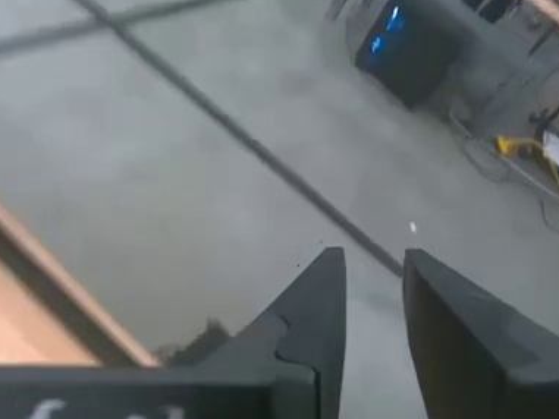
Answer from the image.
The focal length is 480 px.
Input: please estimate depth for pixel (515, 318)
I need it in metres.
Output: 0.070 metres
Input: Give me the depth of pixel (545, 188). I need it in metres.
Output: 2.781 metres
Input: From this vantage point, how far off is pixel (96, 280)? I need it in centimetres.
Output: 146.5 centimetres
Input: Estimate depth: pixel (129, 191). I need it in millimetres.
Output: 1694 millimetres
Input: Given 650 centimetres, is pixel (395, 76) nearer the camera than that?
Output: Yep
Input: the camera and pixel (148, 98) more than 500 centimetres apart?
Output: Nope
